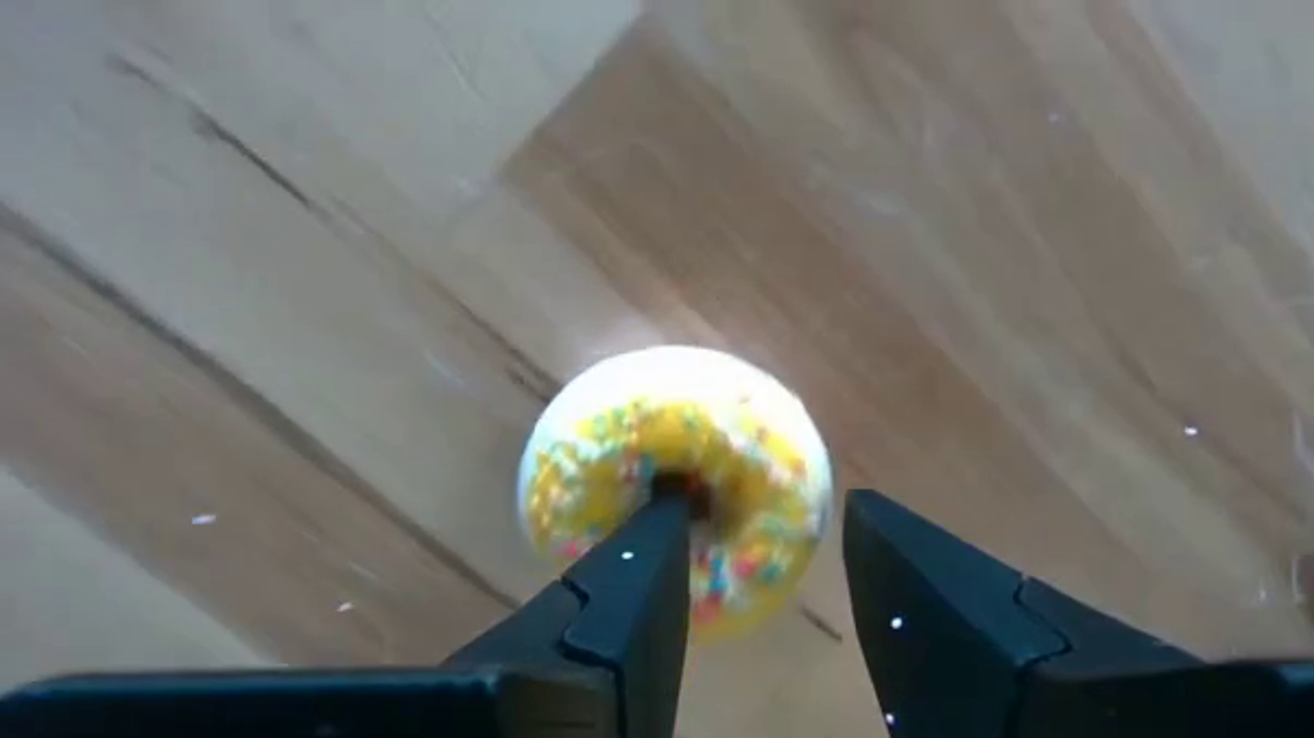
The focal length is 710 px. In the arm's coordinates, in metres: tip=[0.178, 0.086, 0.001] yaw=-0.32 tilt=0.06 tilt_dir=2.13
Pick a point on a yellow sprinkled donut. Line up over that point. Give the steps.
Yellow sprinkled donut: pixel (754, 485)
Spot straight below the gripper: (777, 517)
Error right in the image ~ -0.004 m
Error up in the image ~ 0.008 m
Image right, in the arm's axes = (cos(yaw), sin(yaw)) = (cos(-0.32), sin(-0.32)) = (0.949, -0.315)
Image up, in the arm's axes = (-sin(yaw), cos(yaw)) = (0.315, 0.949)
Move = error right * image right + error up * image up = -0.004 * (0.949, -0.315) + 0.008 * (0.315, 0.949) = (-0.001, 0.009) m
New position = tip + move = (0.178, 0.086) + (-0.001, 0.009) = (0.177, 0.095) m
Length of the move = sqrt((-0.001)**2 + 0.009**2) = 0.009 m
Lined up before moving (within 0.02 m)? 0.009 < 0.02, so yes
